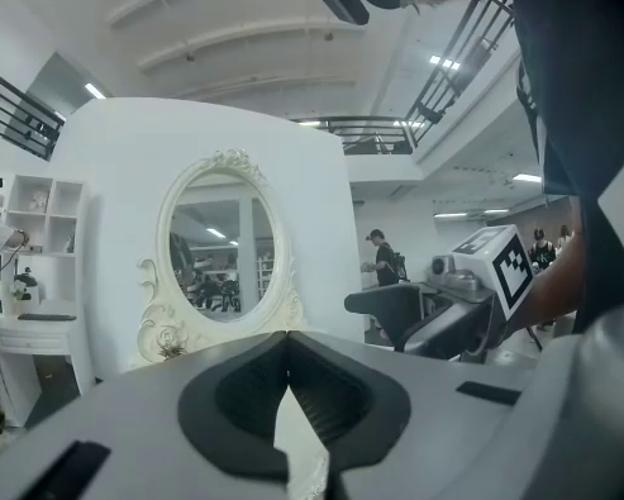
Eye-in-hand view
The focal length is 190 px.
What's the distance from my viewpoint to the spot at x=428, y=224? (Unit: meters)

about 4.525 m

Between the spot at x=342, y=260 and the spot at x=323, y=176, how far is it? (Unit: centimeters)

about 53.9 cm

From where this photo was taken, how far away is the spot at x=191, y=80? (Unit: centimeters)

about 305.4 cm

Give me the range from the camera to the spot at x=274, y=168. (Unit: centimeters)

about 109.0 cm

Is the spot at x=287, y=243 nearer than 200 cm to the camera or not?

yes

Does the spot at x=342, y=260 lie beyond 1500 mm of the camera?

no

